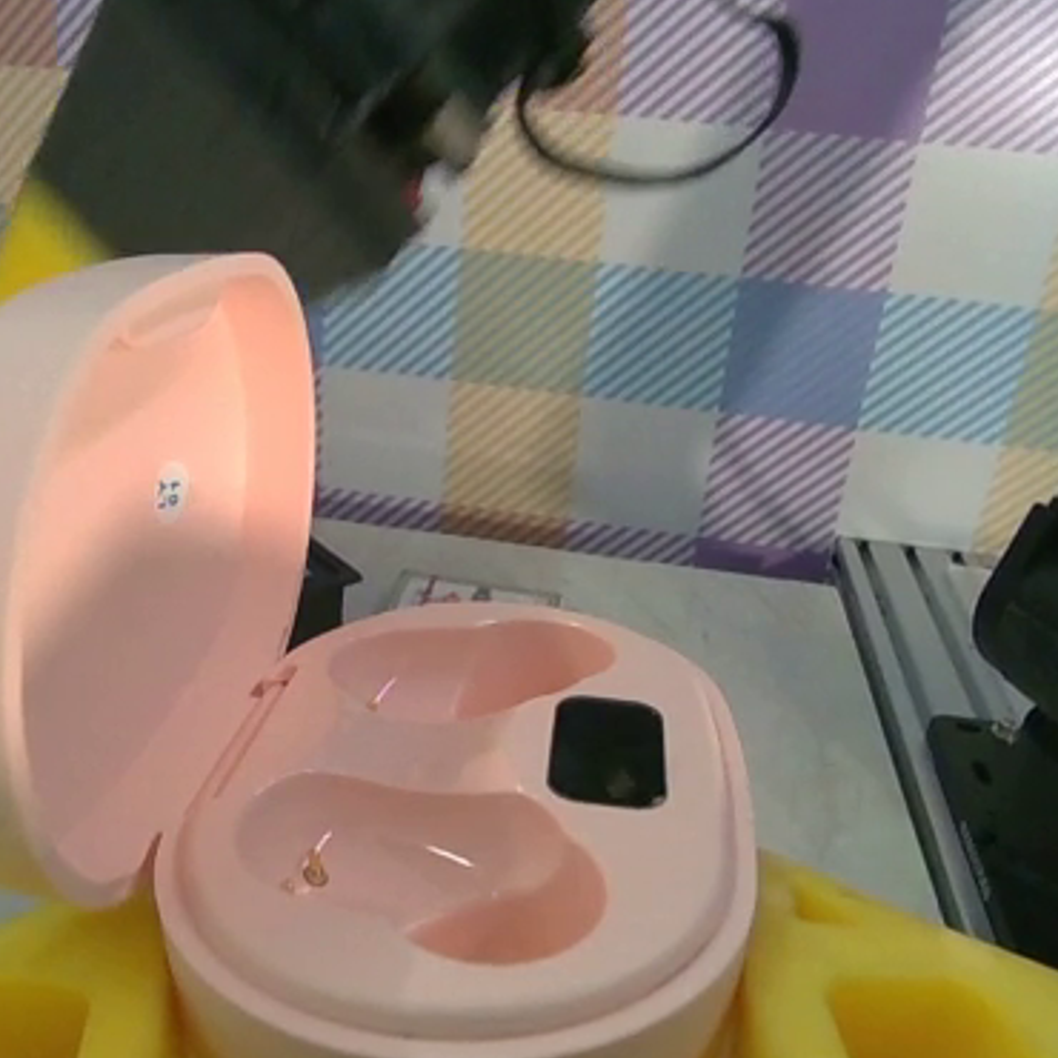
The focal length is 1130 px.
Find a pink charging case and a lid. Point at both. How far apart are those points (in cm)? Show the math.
Pink charging case: at (441, 844), depth: about 7.4 cm
Lid: at (98, 530), depth: about 7.9 cm
Difference across the image: about 3.2 cm
Depth difference = 7.9 - 7.4 = 0.5 cm
Straight-line distance = sqrt(difference across the image^2 + depth difference^2) = sqrt(3.2^2 + 0.5^2) = 3.2 cm
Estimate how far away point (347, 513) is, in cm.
79.8
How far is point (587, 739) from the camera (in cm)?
8.2
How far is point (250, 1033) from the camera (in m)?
0.061
